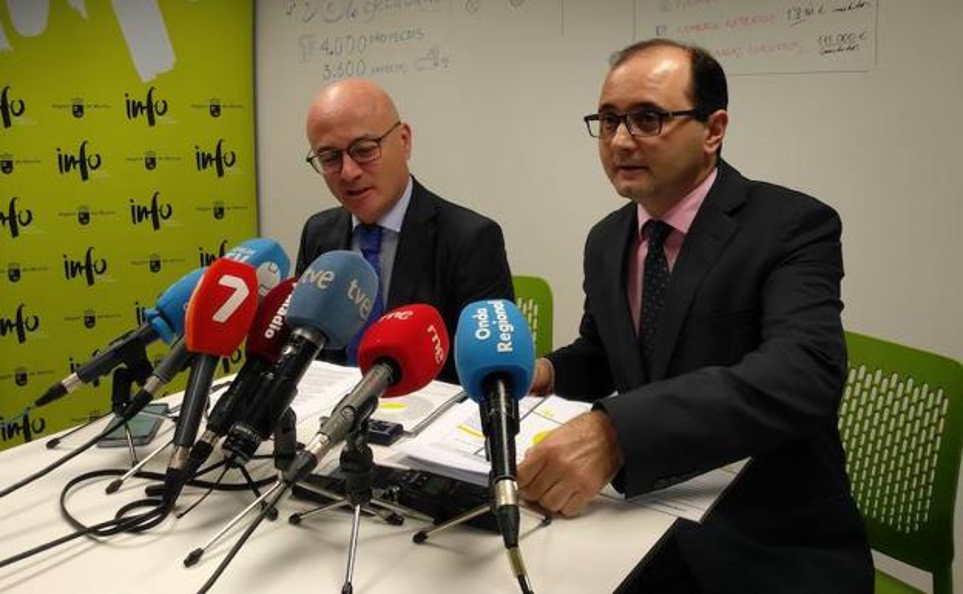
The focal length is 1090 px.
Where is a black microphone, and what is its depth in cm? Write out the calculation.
Pixel: (499, 398)
Edge pixels: (489, 300), (527, 590)
Size in the image = √((527 - 489)² + (590 - 300)²) = 292 px
Real size ≈ 30.4 cm
Distance = focal length × real size / size in the image = 1090 × 30.4 / 292 = 113.5 cm
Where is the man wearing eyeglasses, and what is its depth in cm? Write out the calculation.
Pixel: (395, 212)
Edge pixels: (315, 97), (457, 378)
Size in the image = √((457 - 315)² + (378 - 97)²) = 315 px
Real size ≈ 59.8 cm
Distance = focal length × real size / size in the image = 1090 × 59.8 / 315 = 206.9 cm
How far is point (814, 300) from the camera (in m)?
1.41
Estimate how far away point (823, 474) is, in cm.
145.3
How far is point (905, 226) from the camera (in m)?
2.17
